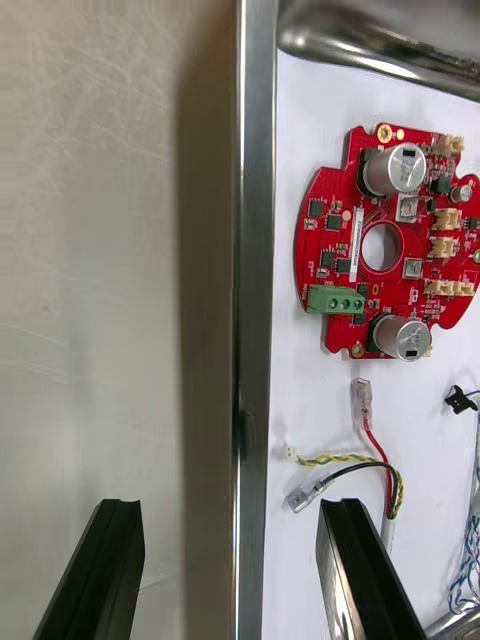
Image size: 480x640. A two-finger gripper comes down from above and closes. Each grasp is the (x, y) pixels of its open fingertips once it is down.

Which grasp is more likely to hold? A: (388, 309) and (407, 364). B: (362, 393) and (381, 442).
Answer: A

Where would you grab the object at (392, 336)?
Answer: [[387, 383], [409, 291]]

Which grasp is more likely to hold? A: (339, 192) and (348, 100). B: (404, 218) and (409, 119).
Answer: B

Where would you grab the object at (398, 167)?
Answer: [[397, 115], [398, 221]]

